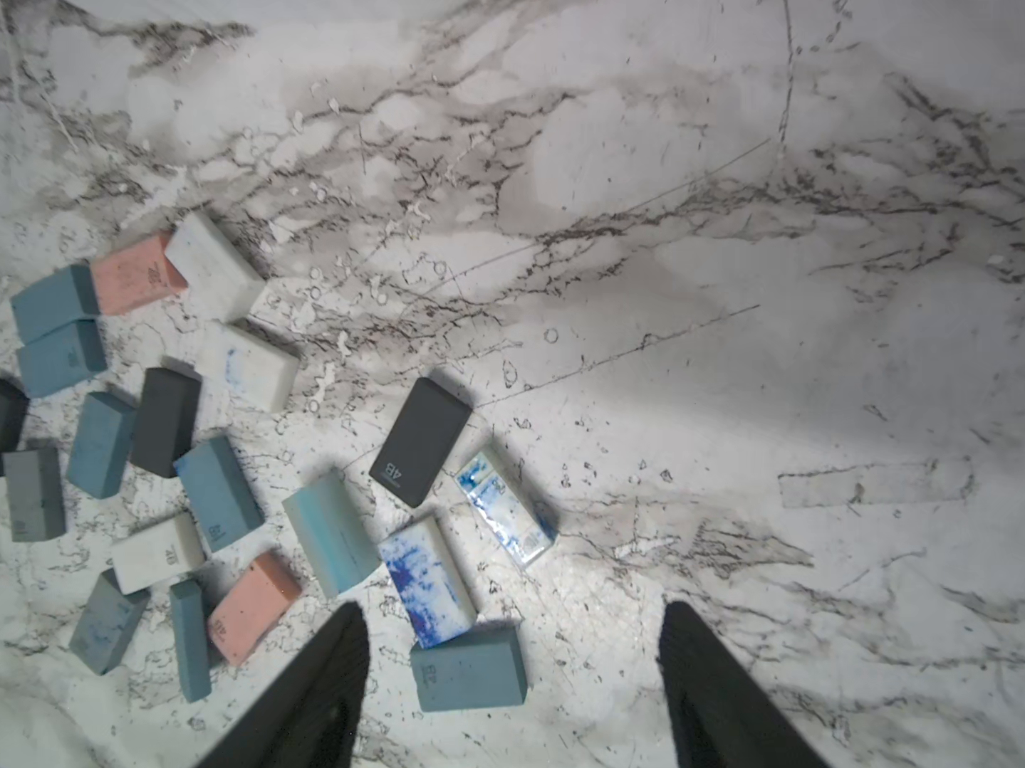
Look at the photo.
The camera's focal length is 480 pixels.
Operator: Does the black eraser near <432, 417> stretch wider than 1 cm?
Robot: yes
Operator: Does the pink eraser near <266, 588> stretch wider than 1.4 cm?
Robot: yes
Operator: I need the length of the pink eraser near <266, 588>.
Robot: 4.7 cm
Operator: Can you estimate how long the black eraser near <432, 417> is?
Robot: 4.6 cm
